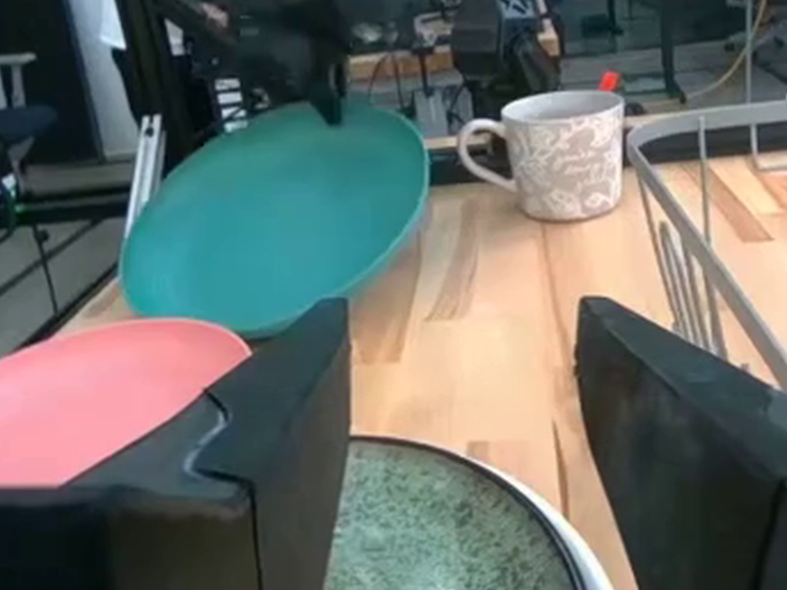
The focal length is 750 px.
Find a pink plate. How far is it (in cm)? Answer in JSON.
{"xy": [65, 401], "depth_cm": 45.4}
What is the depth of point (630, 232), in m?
0.598
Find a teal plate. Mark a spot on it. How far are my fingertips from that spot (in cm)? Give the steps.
Where the fingertips would meet: pixel (493, 335), depth ≈ 10.9 cm
Teal plate: pixel (282, 213), depth ≈ 61.9 cm
Ahead = object depth - fingertip depth = 61.9 - 10.9 = 51.0 cm
Right of the fingertips ≈ -12.5 cm
Down from the fingertips ≈ -1.4 cm
Total distance = sqrt(ahead^2 + right^2 + down^2) = sqrt(51.0^2 + (-12.5)^2 + (-1.4)^2) = 52.5 cm
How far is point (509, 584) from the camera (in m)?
0.265
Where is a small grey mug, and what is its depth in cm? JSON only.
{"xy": [557, 129], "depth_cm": 59.9}
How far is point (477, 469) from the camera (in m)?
0.311
